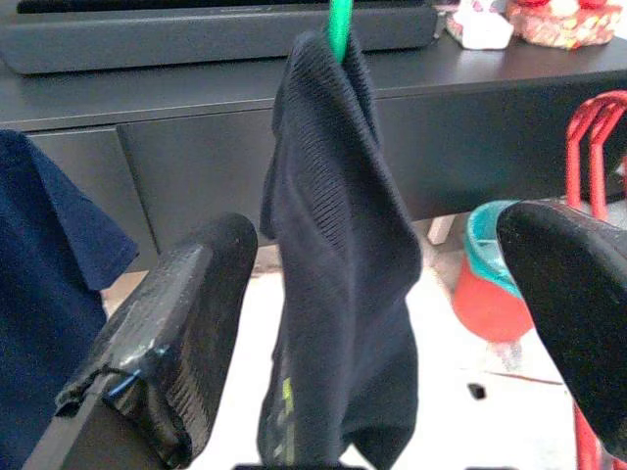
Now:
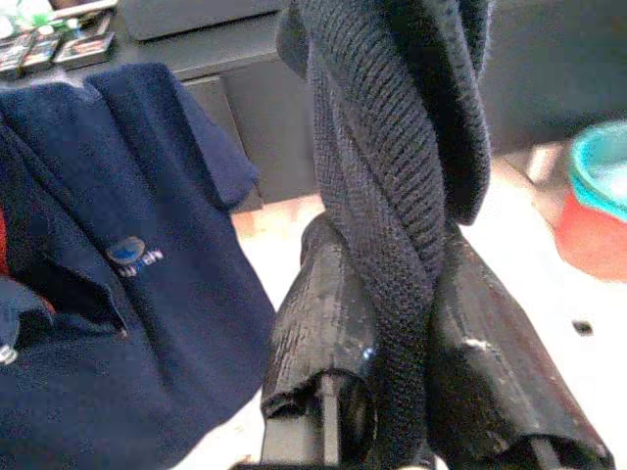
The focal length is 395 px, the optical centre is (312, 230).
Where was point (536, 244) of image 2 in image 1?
[435, 305]
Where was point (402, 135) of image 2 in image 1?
moved
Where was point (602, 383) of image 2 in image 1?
[494, 446]
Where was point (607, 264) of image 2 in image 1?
[496, 329]
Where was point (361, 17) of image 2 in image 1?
moved
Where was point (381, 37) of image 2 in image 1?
moved
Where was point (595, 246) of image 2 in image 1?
[485, 311]
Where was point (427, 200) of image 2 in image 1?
moved
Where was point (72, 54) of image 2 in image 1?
out of view
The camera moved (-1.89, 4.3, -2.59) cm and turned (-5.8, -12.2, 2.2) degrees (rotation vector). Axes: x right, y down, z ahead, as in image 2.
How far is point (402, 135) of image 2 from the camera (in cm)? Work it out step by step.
Match in image 1: it moved, so can't triangulate
Depth ≈ 5.9 cm
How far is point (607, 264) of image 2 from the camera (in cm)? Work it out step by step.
Match in image 1: (496, 329)
Lens distortion: small
Without the rotation = (496, 329) rotated by (5.8, 12.2, -2.2) degrees = (610, 288)
Parallax in y = 288 - 264 = 24 px
Pixels from centre = 288 - 230 = 58 px
Depth = (focal length × move down - pixels from centre × move ahead) / parallax = (395 × 4.3 - 58 × (-2.59)) / 24 = (1698.5 - (-150.22)) / 24 = 1848.72 / 24 = 77.0 cm
